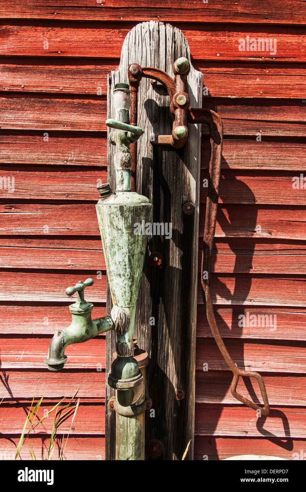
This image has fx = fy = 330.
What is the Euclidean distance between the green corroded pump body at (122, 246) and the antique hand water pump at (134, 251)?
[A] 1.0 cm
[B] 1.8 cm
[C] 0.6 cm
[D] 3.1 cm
[D] 3.1 cm
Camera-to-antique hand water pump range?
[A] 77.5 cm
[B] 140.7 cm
[A] 77.5 cm
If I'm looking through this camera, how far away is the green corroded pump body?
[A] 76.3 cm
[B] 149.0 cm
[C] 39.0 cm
[A] 76.3 cm
